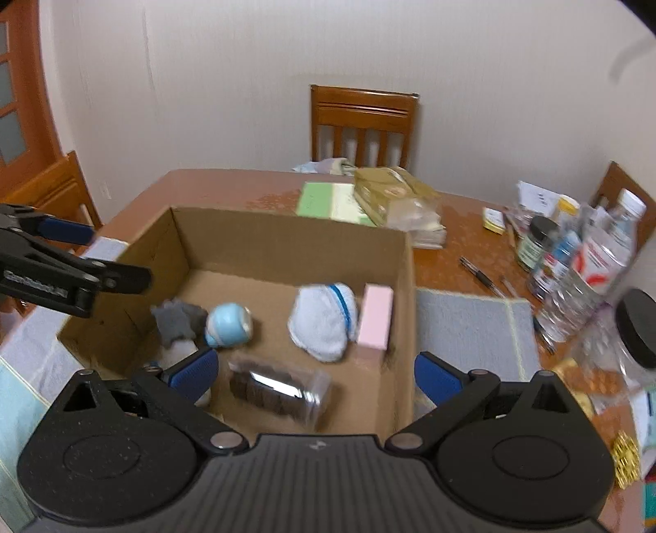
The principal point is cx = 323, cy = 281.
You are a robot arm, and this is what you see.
<question>Can you work out the 3D position of the cookie jar relative to the camera? Please use x right, y down, z forward and give the numbers in millimetres.</question>
<answer>(-31, 90, 241)</answer>
<question>I need the 3D location of the white rolled sock in the camera's coordinate frame (x right, y down, z forward). What is it in millimetres?</question>
<answer>(7, 41, 304)</answer>
